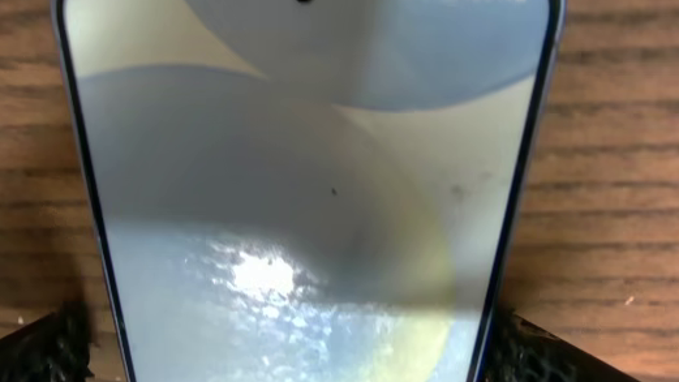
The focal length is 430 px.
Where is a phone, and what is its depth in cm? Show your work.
Position in the image: (303, 142)
Edges: (86, 181), (521, 181)
Apparent span = 521 - 86 = 435 px
True span ~ 8.1 cm
Distance from the camera = focal length * true span / apparent span = 430 * 8.1 / 435 = 8.0 cm
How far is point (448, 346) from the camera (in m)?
0.094
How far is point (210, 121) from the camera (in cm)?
7.4
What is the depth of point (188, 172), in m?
0.078
